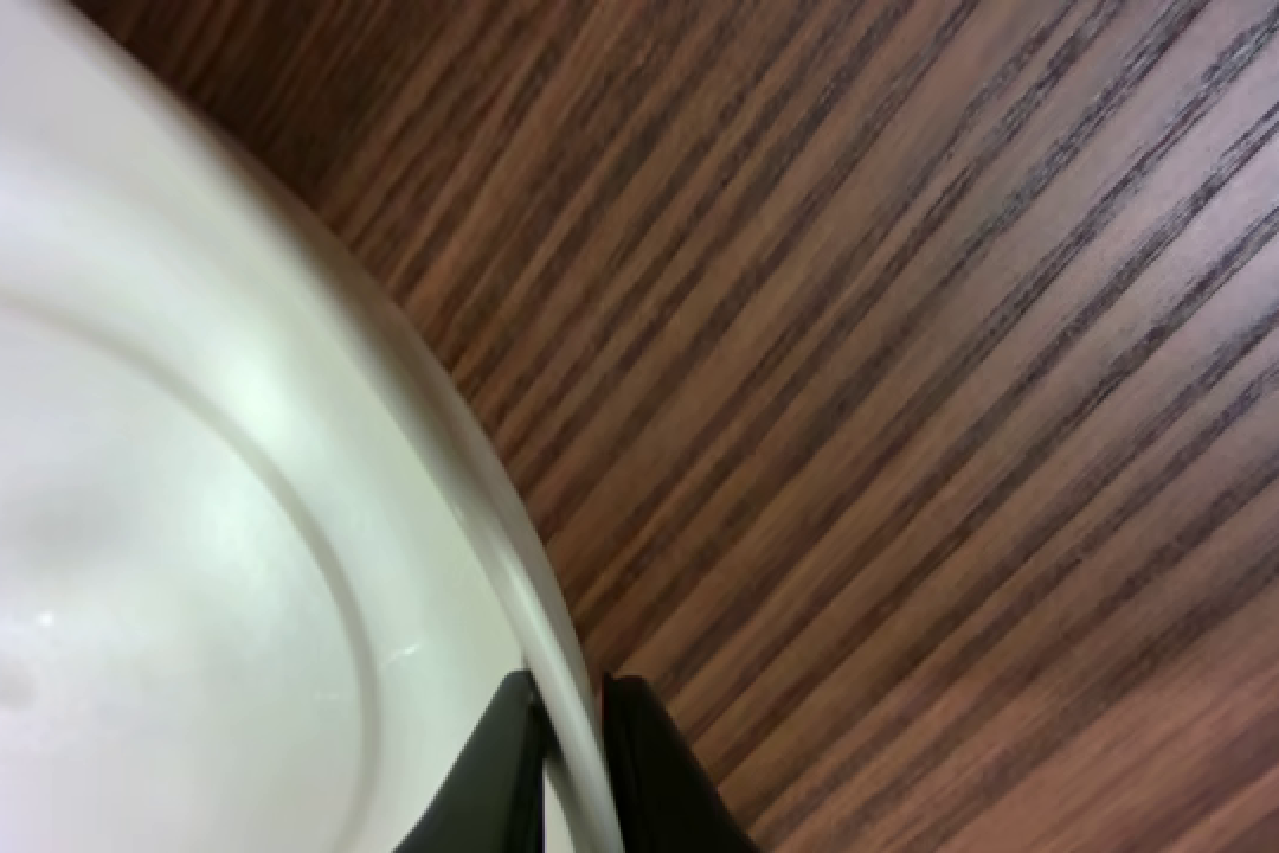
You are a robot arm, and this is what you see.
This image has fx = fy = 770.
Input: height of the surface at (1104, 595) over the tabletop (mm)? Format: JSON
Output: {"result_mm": 0}
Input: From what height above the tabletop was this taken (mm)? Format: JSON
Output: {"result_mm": 92}
